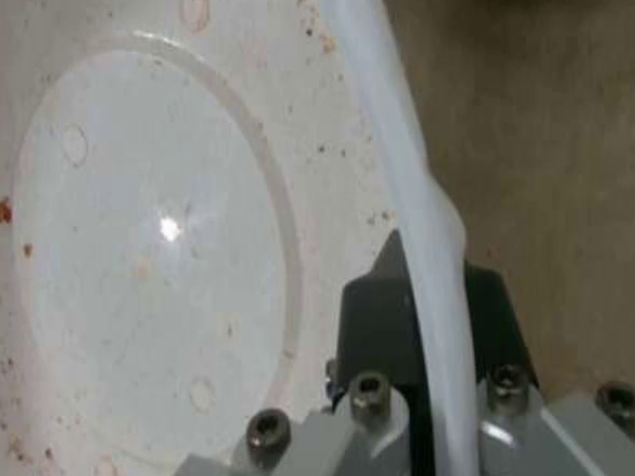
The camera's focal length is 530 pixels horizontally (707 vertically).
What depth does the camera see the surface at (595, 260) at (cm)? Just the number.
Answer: 75
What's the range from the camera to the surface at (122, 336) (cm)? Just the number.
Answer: 20
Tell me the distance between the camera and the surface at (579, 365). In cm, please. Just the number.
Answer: 78
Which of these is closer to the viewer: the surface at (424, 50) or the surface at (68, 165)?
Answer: surface at (68, 165)
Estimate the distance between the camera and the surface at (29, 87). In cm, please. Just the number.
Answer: 20
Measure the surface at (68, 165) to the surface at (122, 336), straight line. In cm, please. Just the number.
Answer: 5
